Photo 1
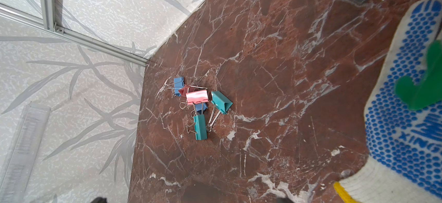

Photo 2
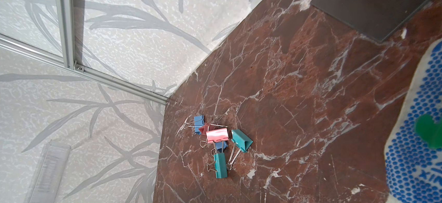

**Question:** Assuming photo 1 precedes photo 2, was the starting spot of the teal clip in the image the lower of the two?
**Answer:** no

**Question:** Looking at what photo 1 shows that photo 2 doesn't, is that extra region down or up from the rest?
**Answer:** down

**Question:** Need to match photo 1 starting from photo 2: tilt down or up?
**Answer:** down

